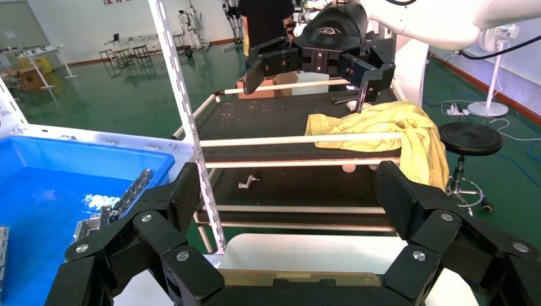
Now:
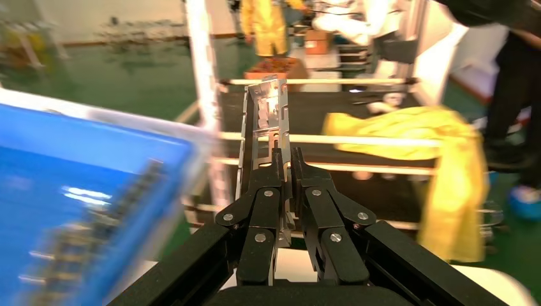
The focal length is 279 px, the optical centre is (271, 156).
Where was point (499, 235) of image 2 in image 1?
[481, 215]
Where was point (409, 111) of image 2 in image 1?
[377, 108]
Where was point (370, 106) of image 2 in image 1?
[349, 104]
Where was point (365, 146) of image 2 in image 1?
[337, 142]
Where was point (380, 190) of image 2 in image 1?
[365, 179]
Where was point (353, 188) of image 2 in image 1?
[337, 180]
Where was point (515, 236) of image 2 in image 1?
[496, 214]
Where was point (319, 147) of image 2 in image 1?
[301, 146]
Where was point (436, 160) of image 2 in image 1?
[399, 150]
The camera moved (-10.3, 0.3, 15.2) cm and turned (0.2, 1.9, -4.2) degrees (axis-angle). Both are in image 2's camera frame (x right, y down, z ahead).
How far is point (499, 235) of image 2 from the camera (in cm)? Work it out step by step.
Same point in image 1: (481, 215)
Lens distortion: small
Without the rotation = (481, 215) rotated by (-0.2, -1.9, 4.2) degrees = (462, 229)
Disparity in x = 462 - 499 = -37 px
Pixels from centre = 462 - 271 = 191 px
Depth = (focal length * move right - pixels from centre * move ahead) / disparity = (279 * (-10.3) - 191 * 15.2) / (-37) = (-2873.7 - 2903.2) / (-37) = -5776.9 / (-37) = 156.1 cm
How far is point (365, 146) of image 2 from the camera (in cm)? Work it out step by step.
Same point in image 1: (337, 142)
Lens distortion: small
Without the rotation = (337, 142) rotated by (-0.2, -1.9, 4.2) degrees = (328, 148)
Disparity in x = 328 - 365 = -37 px
Pixels from centre = 328 - 271 = 57 px
Depth = (focal length * move right - pixels from centre * move ahead) / disparity = (279 * (-10.3) - 57 * 15.2) / (-37) = (-2873.7 - 866.4) / (-37) = -3740.1 / (-37) = 101.1 cm
